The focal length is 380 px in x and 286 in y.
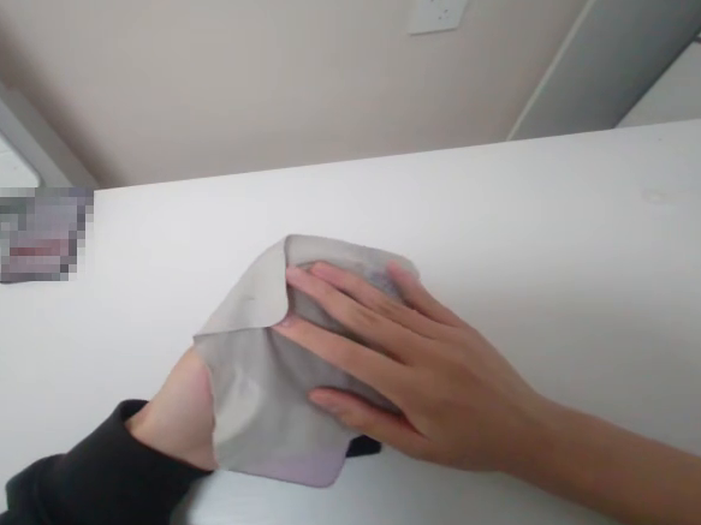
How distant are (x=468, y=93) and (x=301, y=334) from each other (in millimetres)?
790

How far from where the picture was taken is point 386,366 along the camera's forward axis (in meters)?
0.210

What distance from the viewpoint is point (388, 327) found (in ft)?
0.712

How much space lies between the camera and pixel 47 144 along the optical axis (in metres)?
0.528

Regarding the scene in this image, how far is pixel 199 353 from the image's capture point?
19.4 centimetres

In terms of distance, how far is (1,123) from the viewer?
0.449 metres

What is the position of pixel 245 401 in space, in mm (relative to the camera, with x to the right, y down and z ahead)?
(-53, 91, 199)

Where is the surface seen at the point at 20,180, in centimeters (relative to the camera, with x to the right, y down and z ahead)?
(-58.8, -19.0, 54.5)

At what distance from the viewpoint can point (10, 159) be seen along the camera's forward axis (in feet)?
1.655

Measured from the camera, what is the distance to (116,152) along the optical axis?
58.0 cm

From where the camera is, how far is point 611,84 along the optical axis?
2.494ft

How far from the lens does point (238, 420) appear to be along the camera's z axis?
19.5 cm

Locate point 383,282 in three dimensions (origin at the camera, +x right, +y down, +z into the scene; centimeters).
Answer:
(1.7, 1.4, 24.7)

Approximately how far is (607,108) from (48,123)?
3.286 ft
